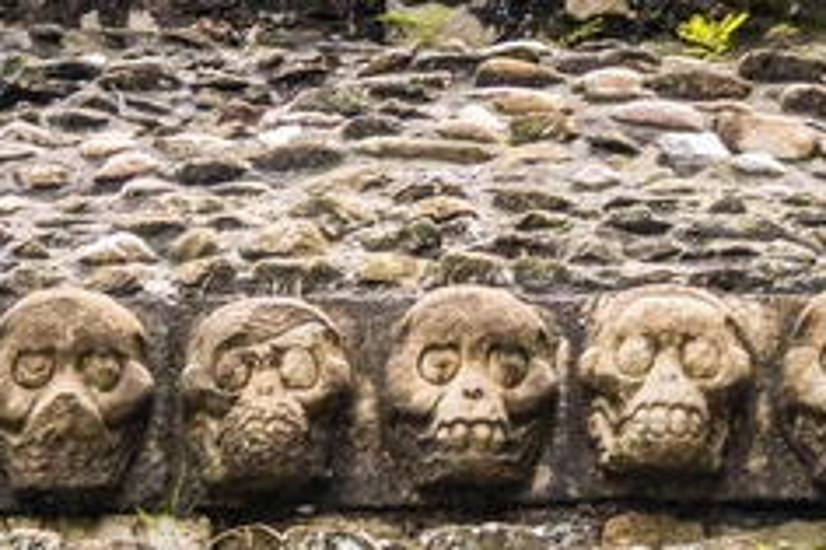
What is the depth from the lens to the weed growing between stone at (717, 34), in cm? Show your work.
Edges: (675, 29), (748, 23)
Physical size parallel to the image plane ≈ 24.5 cm
Size in pixels = √((748 − 675)² + (29 − 23)²) = 73 px
Focal length ≈ 4170 px
Distance = focal length × physical size ÷ size in pixels = 4170 × 24.5 ÷ 73 = 1399.5 cm
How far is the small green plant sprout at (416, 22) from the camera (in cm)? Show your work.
Edges: (378, 19), (448, 23)
Physical size parallel to the image plane ≈ 24.0 cm
Size in pixels = √((448 − 378)² + (23 − 19)²) = 70 px
Distance = focal length × physical size ÷ size in pixels = 4170 × 24.0 ÷ 70 = 1429.7 cm
